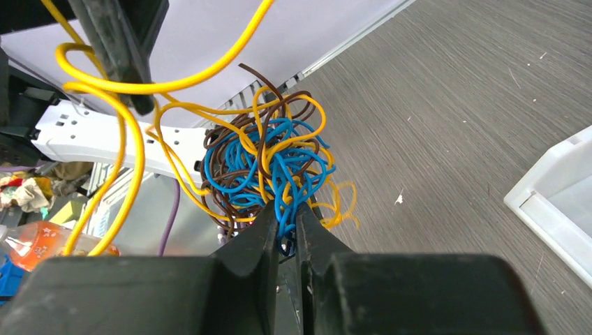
Counting only the direction the gripper points, the white bin near (x=562, y=184) is ahead of the jaw tips by 0.086 metres.
In the photo, the white bin near (x=562, y=184) is found to the right of the gripper.
